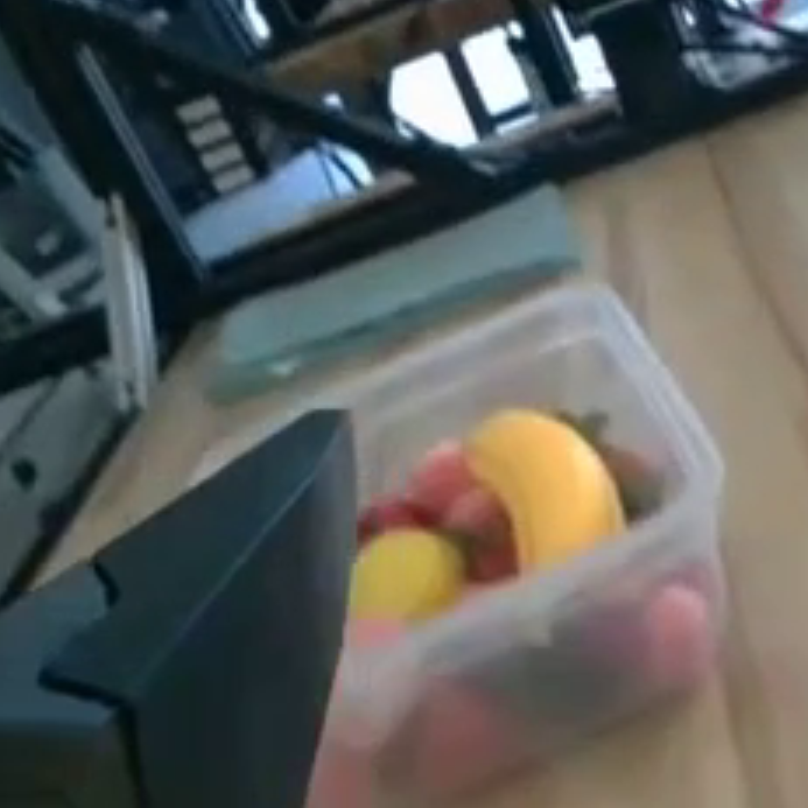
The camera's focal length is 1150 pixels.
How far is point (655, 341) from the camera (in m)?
0.51
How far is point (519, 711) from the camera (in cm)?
30.9
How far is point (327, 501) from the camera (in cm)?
9.1
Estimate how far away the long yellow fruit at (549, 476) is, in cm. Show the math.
Actual span ≈ 3.3 cm
Edge pixels: (502, 500), (596, 454)
Apparent span = √((596 - 502)² + (500 - 454)²) = 105 px
Depth = focal length · actual span / apparent span = 1150 · 3.3 / 105 = 36.1 cm
